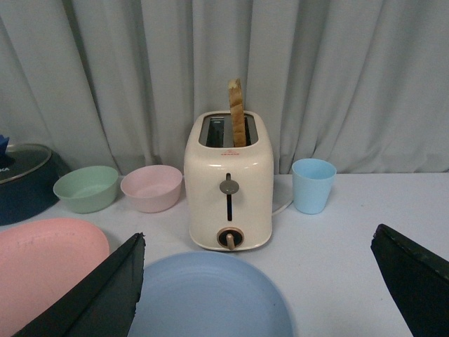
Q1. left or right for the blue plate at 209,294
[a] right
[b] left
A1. b

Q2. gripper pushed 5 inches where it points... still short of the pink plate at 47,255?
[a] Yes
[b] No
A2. a

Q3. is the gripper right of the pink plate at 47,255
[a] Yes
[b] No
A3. a

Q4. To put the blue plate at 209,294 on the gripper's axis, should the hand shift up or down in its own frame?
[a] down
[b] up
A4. a

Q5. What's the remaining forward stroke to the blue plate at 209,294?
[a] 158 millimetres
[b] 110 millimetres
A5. a

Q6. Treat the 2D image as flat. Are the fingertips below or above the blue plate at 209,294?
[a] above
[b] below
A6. a

